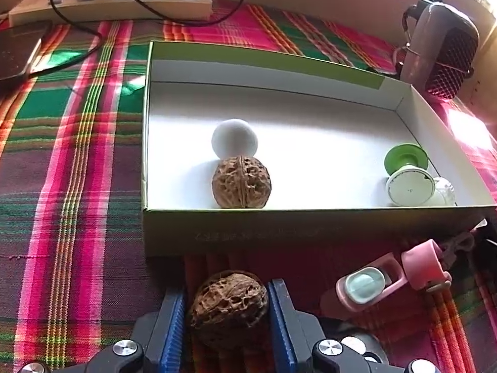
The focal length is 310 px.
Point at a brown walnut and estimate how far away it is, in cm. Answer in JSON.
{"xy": [228, 311], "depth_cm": 10.3}
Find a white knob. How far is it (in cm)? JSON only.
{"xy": [233, 138], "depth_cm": 16.3}
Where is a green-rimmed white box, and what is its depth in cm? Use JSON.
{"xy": [302, 227], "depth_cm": 13.2}
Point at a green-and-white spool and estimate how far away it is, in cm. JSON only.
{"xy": [407, 173], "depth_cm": 16.6}
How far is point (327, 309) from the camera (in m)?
0.129
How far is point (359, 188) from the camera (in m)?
0.189
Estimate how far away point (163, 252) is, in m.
0.133
